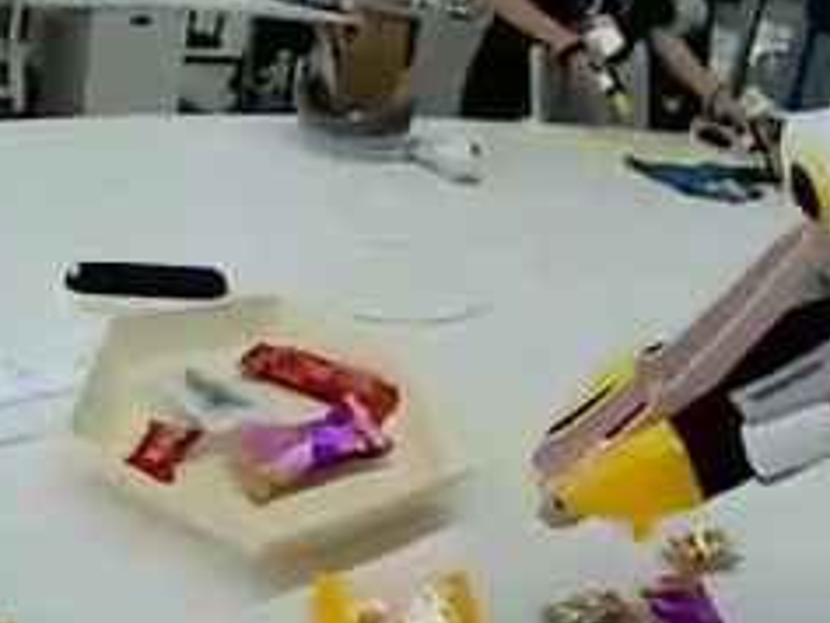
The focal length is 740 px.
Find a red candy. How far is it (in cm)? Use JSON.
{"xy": [274, 365], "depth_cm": 43.7}
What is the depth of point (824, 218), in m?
0.228
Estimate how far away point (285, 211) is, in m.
0.722
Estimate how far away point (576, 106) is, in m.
1.588
